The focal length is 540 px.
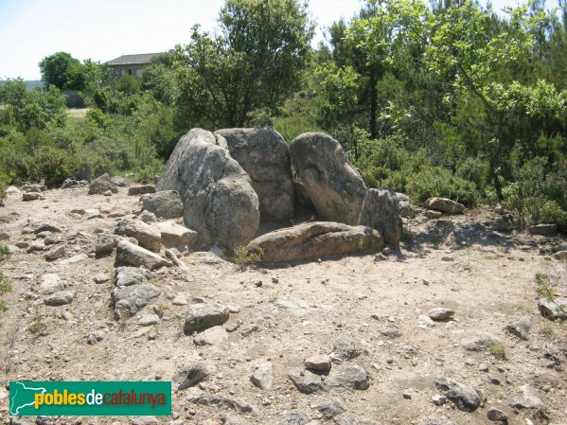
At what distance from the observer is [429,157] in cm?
1125

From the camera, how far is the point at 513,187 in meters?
8.44

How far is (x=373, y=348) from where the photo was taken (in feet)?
14.9

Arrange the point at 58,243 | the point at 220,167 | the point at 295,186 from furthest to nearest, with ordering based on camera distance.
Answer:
the point at 295,186 → the point at 220,167 → the point at 58,243

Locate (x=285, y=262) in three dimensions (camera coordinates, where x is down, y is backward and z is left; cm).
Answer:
(62, -668, -2)

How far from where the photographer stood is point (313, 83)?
13.7m

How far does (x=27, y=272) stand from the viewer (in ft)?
18.8

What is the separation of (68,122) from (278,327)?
21.9 m

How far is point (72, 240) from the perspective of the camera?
6.51 m

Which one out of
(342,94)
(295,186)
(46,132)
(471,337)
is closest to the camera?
(471,337)

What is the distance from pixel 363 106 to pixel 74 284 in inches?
400

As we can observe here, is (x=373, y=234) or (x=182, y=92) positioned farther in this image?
(x=182, y=92)

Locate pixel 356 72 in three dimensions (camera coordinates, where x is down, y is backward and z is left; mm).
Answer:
(-3536, -13678, -1840)

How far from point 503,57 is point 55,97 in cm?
2412

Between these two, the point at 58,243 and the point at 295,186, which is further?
the point at 295,186

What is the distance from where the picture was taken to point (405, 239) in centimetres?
771

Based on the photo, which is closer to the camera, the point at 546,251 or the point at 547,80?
the point at 546,251

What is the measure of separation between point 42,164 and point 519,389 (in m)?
10.1

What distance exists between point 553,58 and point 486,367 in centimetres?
820

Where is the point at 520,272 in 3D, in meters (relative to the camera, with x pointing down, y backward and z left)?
(0.71, -6.46, -2.82)

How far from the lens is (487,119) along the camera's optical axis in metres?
9.09

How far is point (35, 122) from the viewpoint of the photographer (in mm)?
21915

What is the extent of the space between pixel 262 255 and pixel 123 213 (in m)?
2.66
